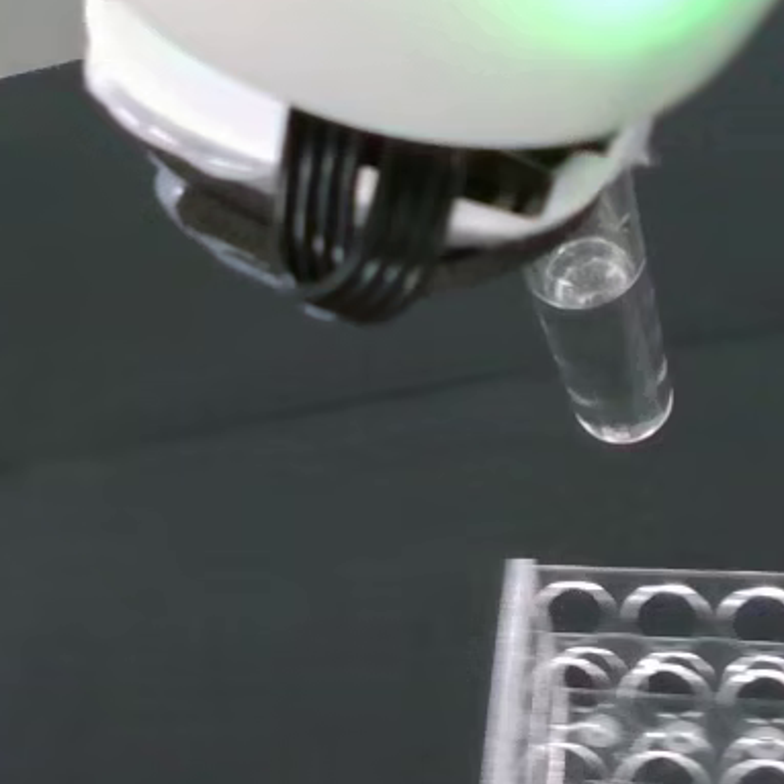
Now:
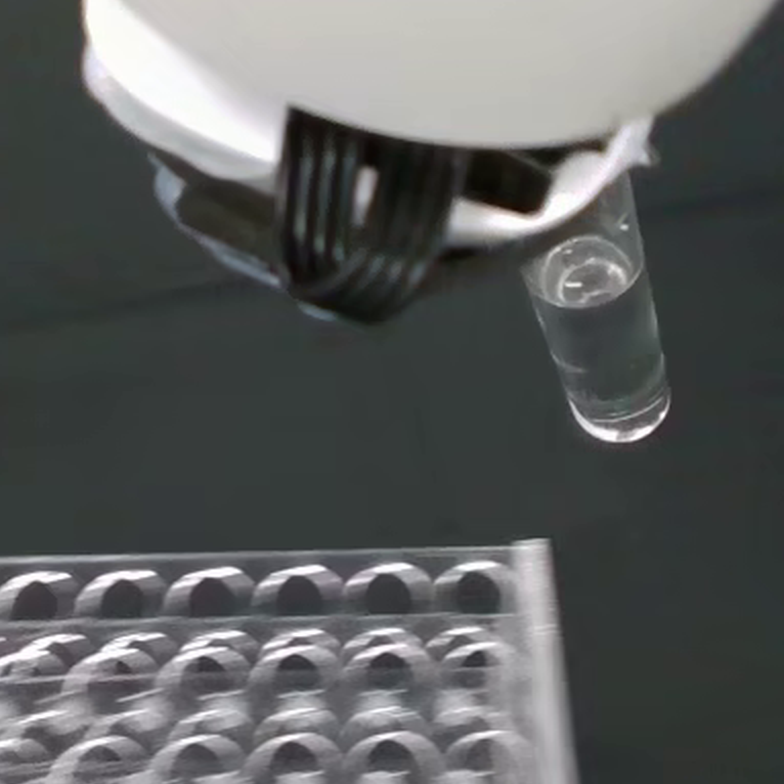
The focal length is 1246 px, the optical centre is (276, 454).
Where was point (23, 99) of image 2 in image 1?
[754, 86]
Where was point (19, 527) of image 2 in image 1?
out of view
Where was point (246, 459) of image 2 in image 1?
out of view
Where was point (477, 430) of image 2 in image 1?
out of view
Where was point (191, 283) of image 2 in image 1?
out of view
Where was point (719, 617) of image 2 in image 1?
out of view
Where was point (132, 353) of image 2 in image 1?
out of view
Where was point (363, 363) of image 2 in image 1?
out of view
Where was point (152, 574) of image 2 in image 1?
out of view
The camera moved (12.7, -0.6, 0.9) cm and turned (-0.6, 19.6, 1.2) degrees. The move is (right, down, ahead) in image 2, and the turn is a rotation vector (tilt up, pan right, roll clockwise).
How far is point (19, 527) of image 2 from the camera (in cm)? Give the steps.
In image 1: out of view, so can't triangulate
Depth ~ 43.5 cm
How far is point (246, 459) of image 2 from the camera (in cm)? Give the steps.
In image 1: out of view, so can't triangulate
Depth ~ 45.0 cm
